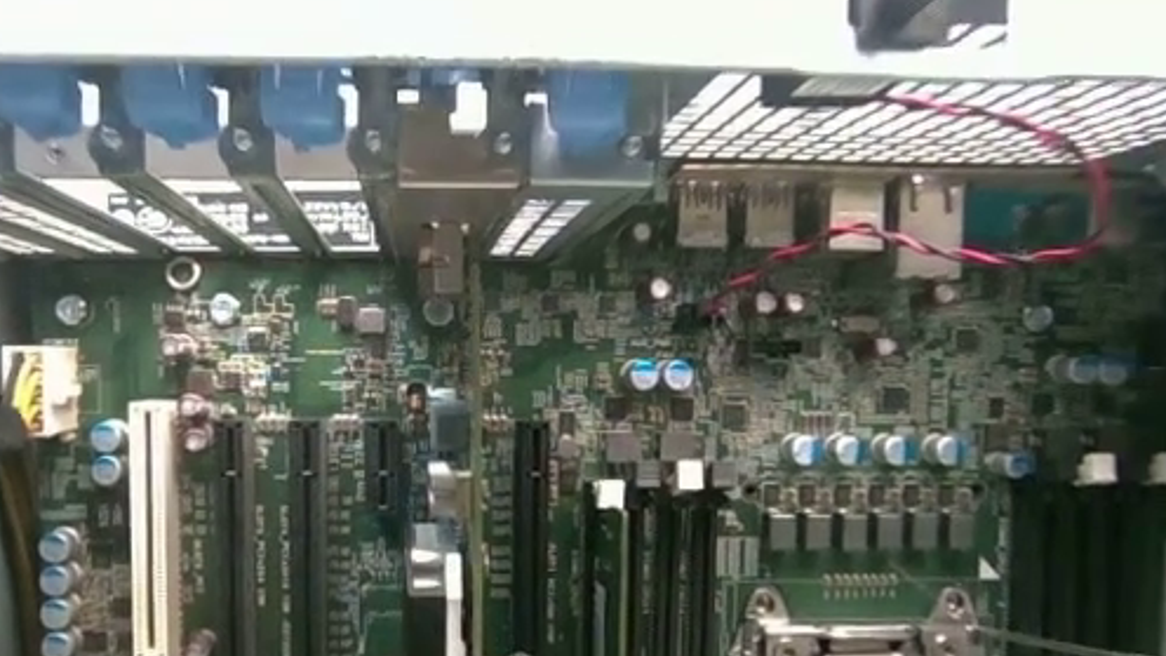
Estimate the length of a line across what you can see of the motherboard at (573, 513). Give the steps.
True span ≈ 27.3 cm
Opposite edges: (44, 499), (1010, 525)
Span in the image = √((1010 − 44)² + (525 − 499)²) = 966 px
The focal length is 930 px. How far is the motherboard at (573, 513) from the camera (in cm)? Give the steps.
Distance from the camera = focal length × true span ÷ span in the image = 930 × 27.3 ÷ 966 = 26.3 cm
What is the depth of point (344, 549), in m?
0.258
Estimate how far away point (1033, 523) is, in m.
0.263
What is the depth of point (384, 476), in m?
0.254
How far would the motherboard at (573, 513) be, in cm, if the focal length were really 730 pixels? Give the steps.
Distance from the camera = focal length × true span ÷ span in the image = 730 × 27.3 ÷ 966 = 20.6 cm
